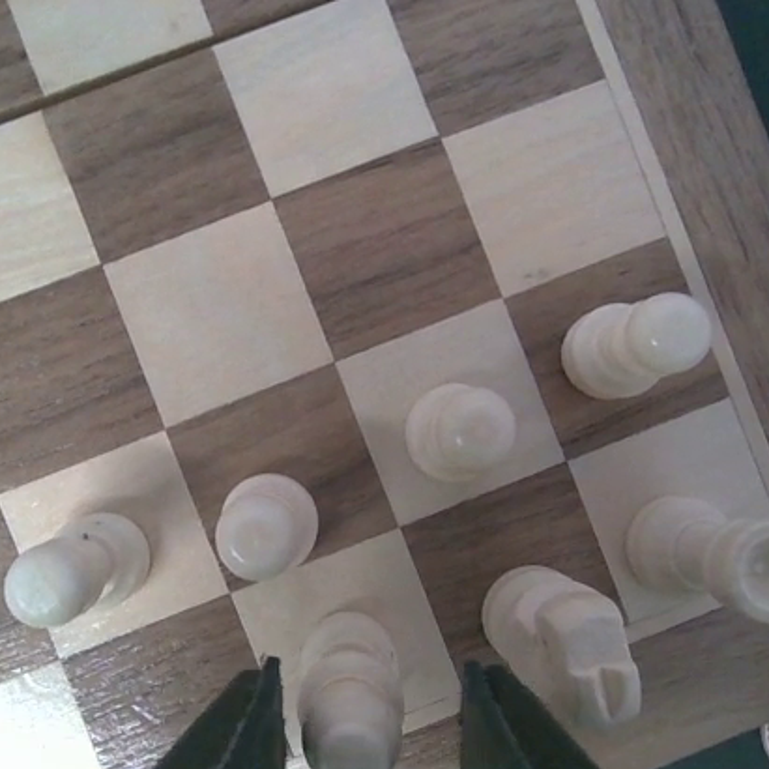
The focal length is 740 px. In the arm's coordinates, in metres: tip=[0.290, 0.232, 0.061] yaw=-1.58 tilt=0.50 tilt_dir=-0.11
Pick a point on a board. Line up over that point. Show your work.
Board: at (216, 257)
Spot straight below the gripper: (372, 706)
Offset right in the picture ≈ -0.024 m
Offset up in the picture ≈ 0.068 m
Picture right, in the arm's axes = (cos(yaw), sin(yaw)) = (cos(-1.58), sin(-1.58)) = (-0.009, -1.000)
Picture up, in the arm's axes = (-sin(yaw), cos(yaw)) = (1.000, -0.009)
Move = offset right × picture right + offset up × picture up = -0.024 × (-0.009, -1.000) + 0.068 × (1.000, -0.009) = (0.068, 0.023) m
New position = tip + move = (0.290, 0.232) + (0.068, 0.023) = (0.358, 0.255) m
Distance to move = √(0.068² + 0.023²) = 0.072 m
Lined up to begin with (within 0.02 m)? 0.072 ≥ 0.02, so no
